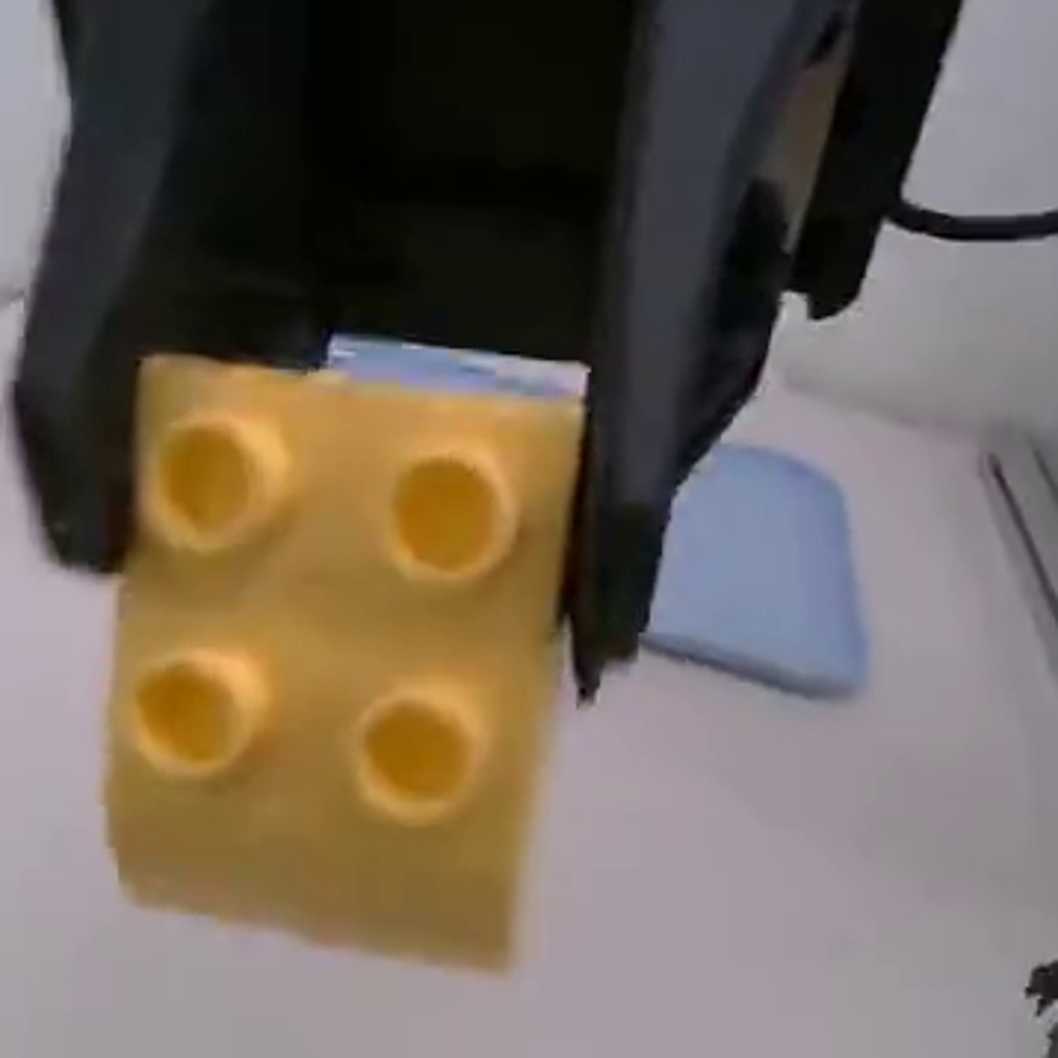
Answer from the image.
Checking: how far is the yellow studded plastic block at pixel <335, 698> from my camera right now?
0.076 metres
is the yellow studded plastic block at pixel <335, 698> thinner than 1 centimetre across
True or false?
false
